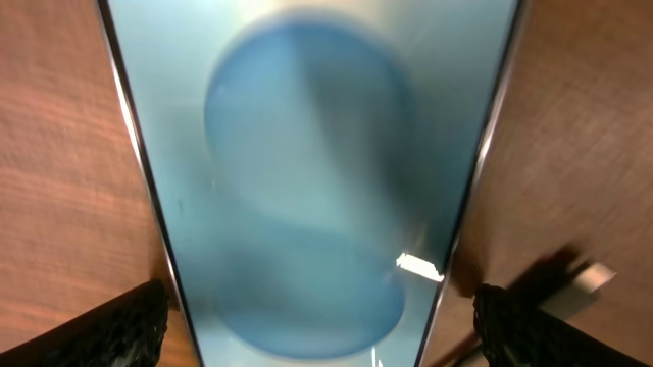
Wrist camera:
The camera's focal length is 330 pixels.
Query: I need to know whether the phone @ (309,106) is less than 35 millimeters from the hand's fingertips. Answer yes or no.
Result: no
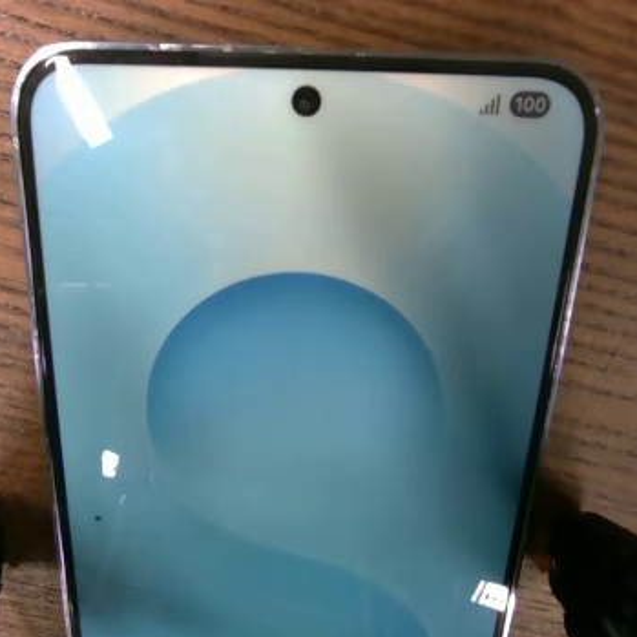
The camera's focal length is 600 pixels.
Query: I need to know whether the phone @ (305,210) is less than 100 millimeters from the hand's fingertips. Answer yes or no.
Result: yes
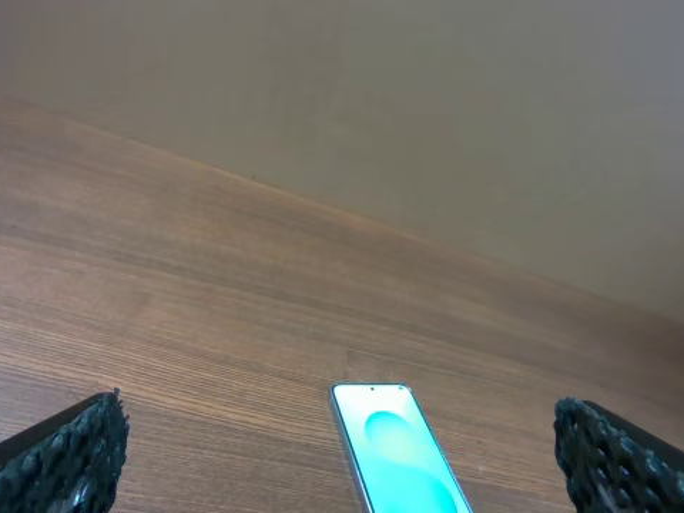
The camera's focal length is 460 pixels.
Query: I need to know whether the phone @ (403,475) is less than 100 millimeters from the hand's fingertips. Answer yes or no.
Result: no
